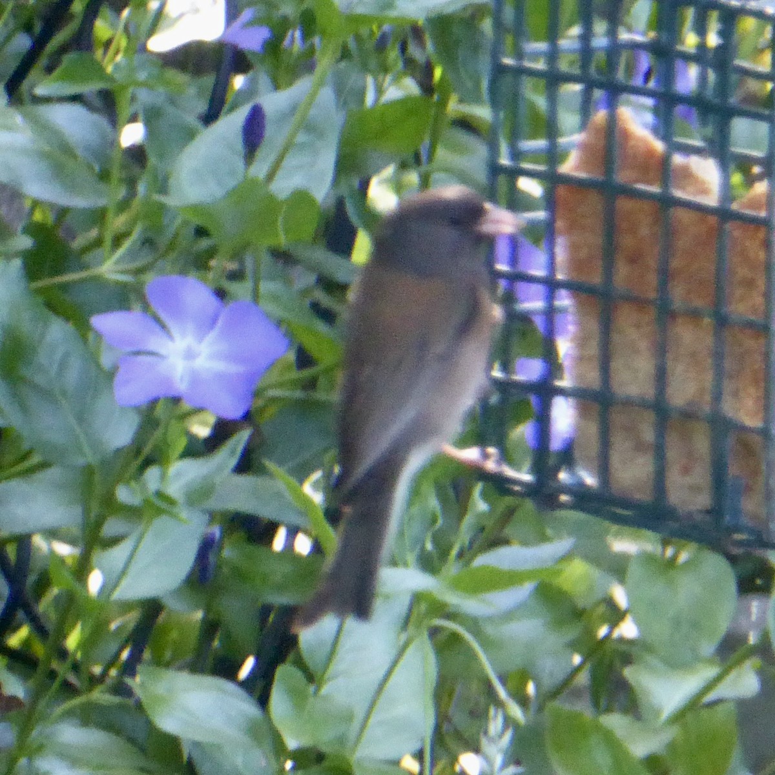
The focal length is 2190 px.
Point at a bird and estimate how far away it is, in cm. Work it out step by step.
Position in the image: (405, 371)
Opposite edges: (337, 613), (461, 185)
Size in pixels = sqrt((461 - 337)^2 + (613 - 185)^2) = 446 px
Physical size ≈ 13.3 cm
Depth = focal length * physical size / size in pixels = 2190 * 13.3 / 446 = 65.3 cm
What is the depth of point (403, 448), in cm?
65.2
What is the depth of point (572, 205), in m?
0.622
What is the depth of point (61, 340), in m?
0.551
